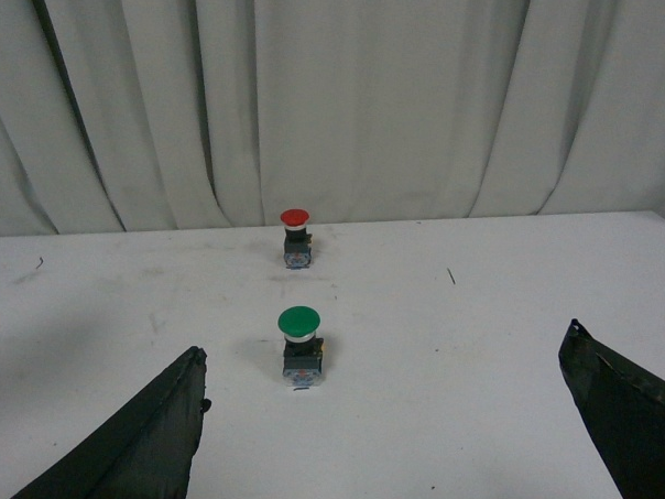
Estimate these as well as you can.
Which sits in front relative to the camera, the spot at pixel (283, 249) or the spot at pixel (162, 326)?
spot at pixel (162, 326)
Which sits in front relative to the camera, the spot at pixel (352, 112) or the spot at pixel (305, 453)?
spot at pixel (305, 453)
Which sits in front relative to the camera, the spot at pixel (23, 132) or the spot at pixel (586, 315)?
spot at pixel (586, 315)
